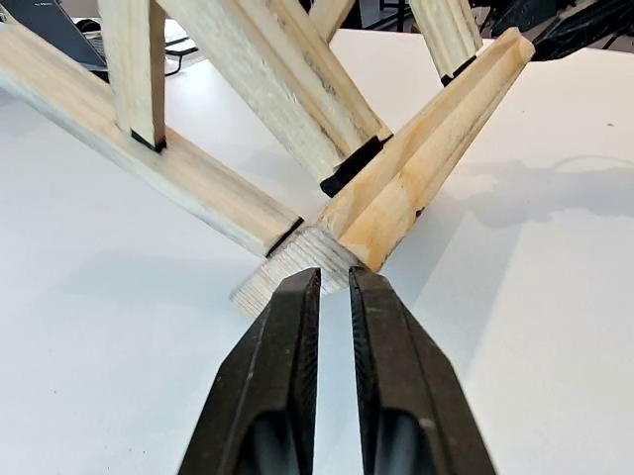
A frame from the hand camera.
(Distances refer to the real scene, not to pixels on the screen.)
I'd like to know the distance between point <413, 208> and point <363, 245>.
3.1 cm
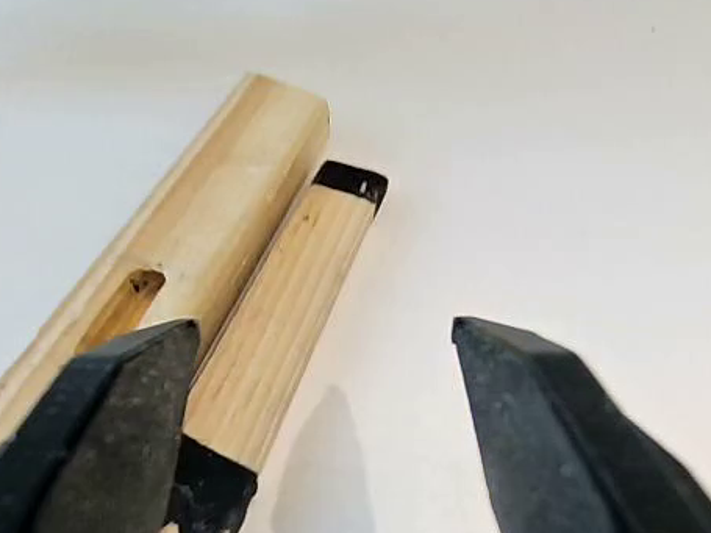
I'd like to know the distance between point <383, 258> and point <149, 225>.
7.7 cm
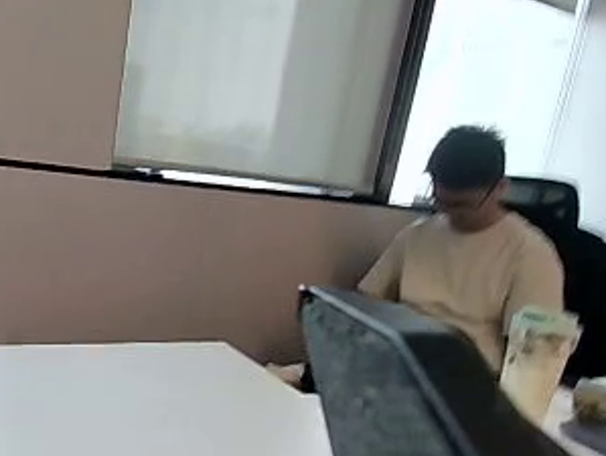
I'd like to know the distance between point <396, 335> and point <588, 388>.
94.4 cm
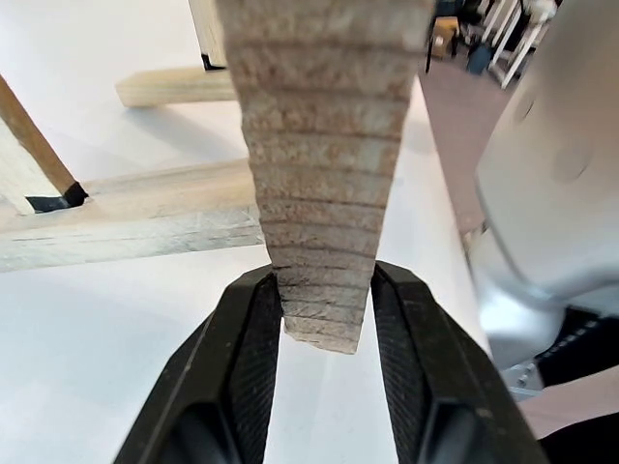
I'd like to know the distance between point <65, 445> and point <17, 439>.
1.9 cm
